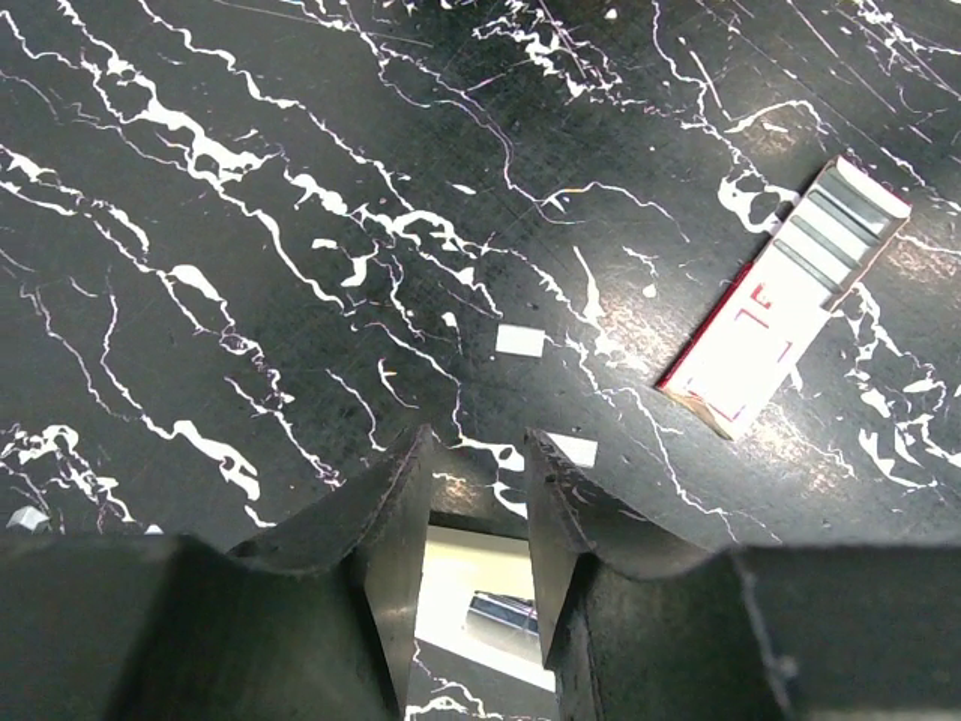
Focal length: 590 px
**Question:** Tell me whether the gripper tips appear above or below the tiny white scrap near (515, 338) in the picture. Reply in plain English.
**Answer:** The gripper tips appear below the tiny white scrap near (515, 338) in the picture.

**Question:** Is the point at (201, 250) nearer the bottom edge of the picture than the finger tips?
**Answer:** No.

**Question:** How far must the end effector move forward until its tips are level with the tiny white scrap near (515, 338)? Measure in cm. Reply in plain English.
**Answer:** The along-axis distance from the fingertips to the tiny white scrap near (515, 338) works out to 10.0 cm.

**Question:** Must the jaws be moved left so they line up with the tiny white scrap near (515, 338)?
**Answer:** no

